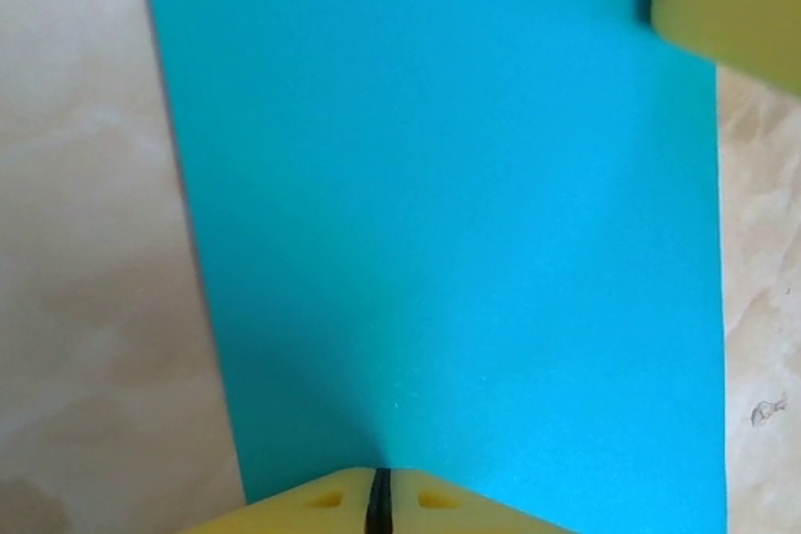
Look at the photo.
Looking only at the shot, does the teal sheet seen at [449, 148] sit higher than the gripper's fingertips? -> yes
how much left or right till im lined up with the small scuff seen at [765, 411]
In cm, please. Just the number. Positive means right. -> 9.2
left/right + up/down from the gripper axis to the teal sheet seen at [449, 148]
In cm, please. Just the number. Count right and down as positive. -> 1.0, -5.0
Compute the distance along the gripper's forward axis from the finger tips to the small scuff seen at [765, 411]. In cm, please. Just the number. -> 4.5
